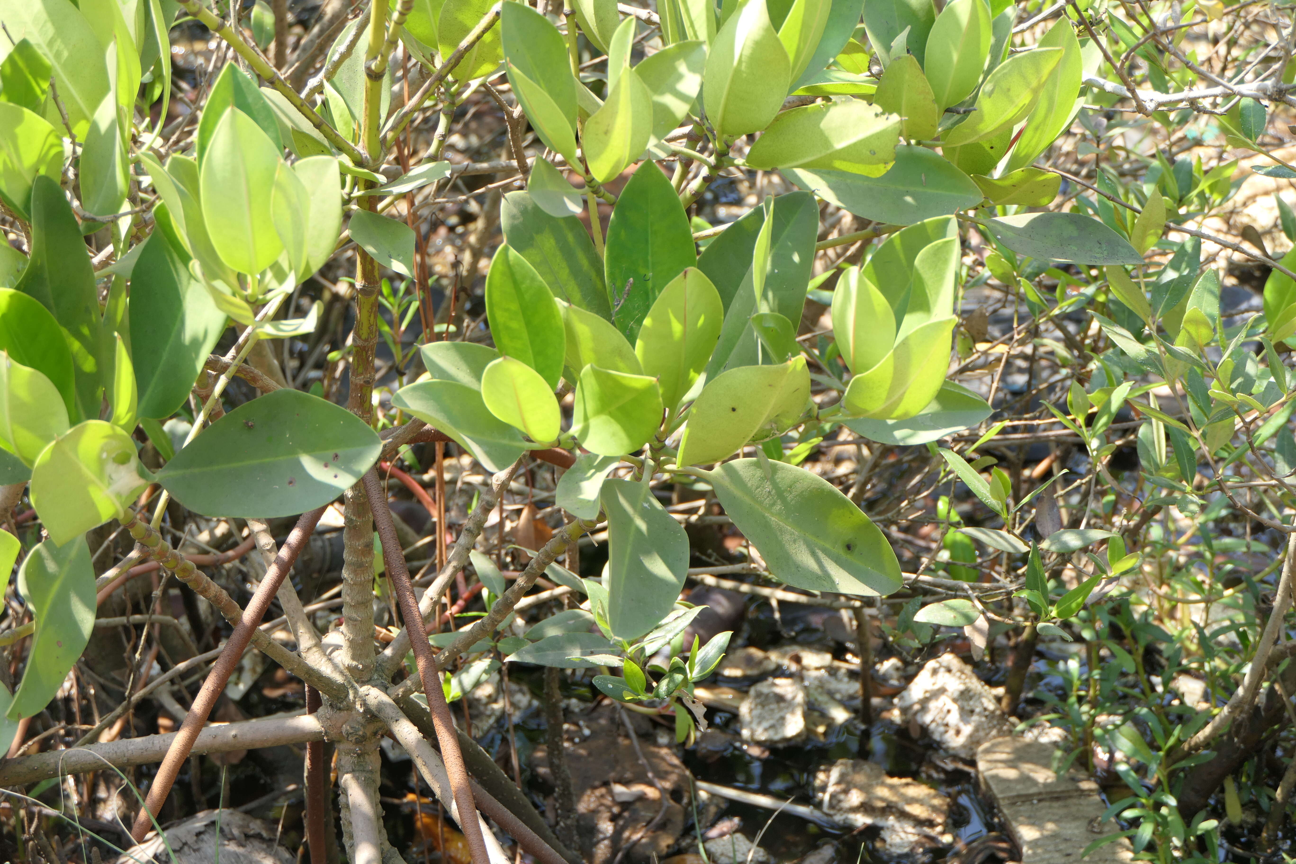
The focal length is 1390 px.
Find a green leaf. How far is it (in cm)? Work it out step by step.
Position in the image: (66, 289)
Edges: (40, 175), (95, 416)
Size in the image = sqrt((95 - 40)^2 + (416 - 175)^2) = 247 px
Actual size ≈ 11.5 cm
Distance = focal length * actual size / size in the image = 1390 * 11.5 / 247 = 64.7 cm
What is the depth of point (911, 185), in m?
0.696
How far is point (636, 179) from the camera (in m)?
0.673
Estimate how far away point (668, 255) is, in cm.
67.7
